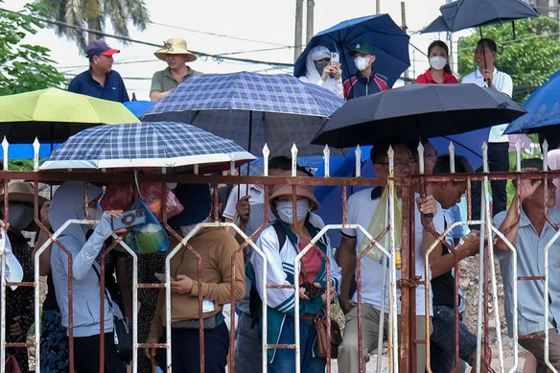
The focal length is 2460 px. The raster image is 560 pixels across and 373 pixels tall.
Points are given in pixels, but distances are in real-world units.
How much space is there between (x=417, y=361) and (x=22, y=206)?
228 centimetres

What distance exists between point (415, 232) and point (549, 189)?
3.02 ft

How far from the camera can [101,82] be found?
19331 millimetres

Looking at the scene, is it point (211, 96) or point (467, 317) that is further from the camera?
point (467, 317)

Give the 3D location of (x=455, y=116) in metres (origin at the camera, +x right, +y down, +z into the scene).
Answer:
(0.96, -0.38, 13.41)

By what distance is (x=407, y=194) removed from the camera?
486 inches

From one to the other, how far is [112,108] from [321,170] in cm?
205

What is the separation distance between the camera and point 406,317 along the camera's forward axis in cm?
1253

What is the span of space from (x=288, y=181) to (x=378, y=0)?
6706cm

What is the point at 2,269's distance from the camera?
38.8 feet

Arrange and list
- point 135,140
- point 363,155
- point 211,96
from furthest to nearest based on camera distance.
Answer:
point 363,155
point 211,96
point 135,140

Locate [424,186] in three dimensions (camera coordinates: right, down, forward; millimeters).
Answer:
(730, 0, 12422)

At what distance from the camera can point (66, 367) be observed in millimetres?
12779

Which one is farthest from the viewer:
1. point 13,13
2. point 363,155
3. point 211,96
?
point 13,13

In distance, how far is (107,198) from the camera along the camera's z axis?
12024 millimetres

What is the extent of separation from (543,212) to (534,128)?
0.48m

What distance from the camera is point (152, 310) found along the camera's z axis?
12585 millimetres

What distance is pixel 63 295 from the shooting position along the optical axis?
12491mm

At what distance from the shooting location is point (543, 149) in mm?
12758

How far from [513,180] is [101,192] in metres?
2.14

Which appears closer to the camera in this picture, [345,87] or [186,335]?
[186,335]

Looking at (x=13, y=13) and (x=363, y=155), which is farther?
(x=13, y=13)

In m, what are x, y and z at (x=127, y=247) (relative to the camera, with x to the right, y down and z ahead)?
(-0.73, 0.29, 11.77)
